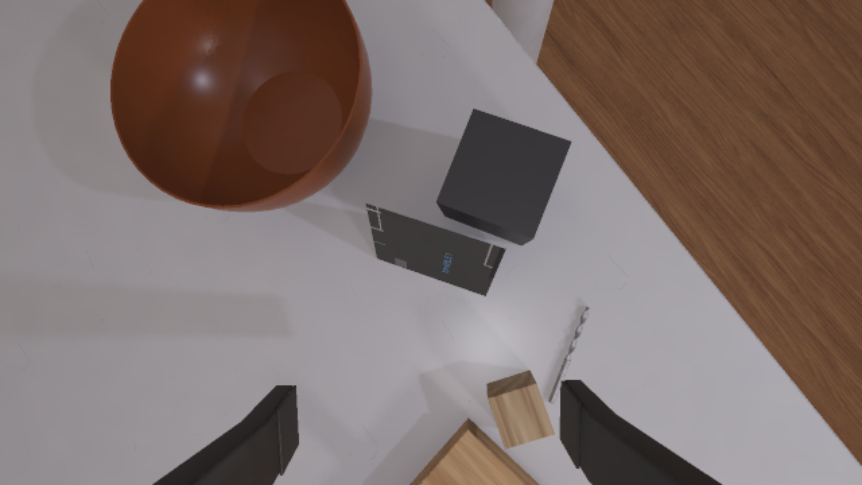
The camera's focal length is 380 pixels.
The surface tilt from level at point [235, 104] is 38 deg.
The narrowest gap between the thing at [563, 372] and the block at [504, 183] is 5.5 cm.
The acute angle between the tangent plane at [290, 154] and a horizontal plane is 0 deg.
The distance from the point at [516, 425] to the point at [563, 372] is 4.7 cm.
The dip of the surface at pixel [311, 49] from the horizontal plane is 43 deg.
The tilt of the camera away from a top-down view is 8 deg.
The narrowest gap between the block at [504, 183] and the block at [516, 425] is 8.0 cm.
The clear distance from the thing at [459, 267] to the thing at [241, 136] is 2.8 cm.
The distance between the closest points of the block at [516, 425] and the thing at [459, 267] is 5.3 cm.
